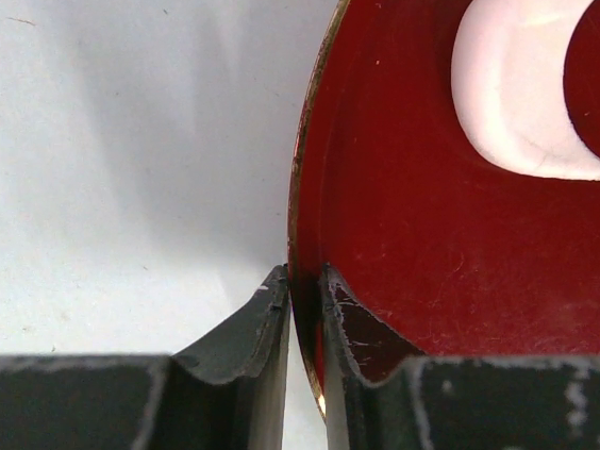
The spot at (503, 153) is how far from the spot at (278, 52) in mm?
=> 76 mm
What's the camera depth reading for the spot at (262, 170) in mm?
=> 150 mm
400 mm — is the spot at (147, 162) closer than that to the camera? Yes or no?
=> yes
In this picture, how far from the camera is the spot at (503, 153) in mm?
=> 137 mm
